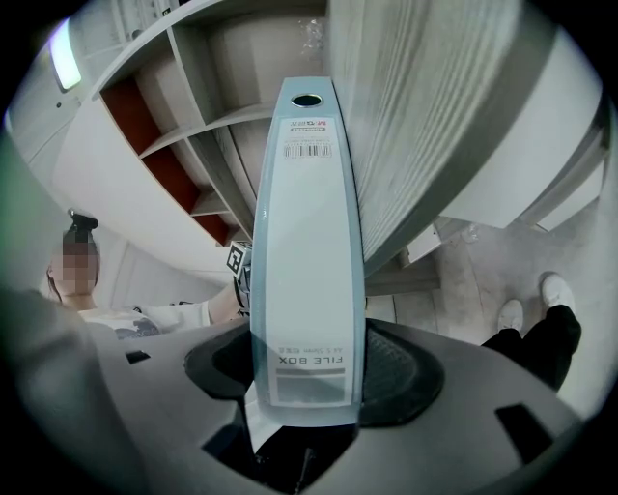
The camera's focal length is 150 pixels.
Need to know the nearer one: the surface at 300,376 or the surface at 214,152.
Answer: surface at 300,376
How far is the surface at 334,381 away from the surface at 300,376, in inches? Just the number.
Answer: 0.7
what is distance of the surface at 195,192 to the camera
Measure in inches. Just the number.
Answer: 20.1
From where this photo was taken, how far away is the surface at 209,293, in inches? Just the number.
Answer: 97.4
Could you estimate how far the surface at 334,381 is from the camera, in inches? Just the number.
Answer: 2.4
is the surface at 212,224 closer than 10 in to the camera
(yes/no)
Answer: No.
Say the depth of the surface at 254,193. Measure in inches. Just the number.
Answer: 23.4
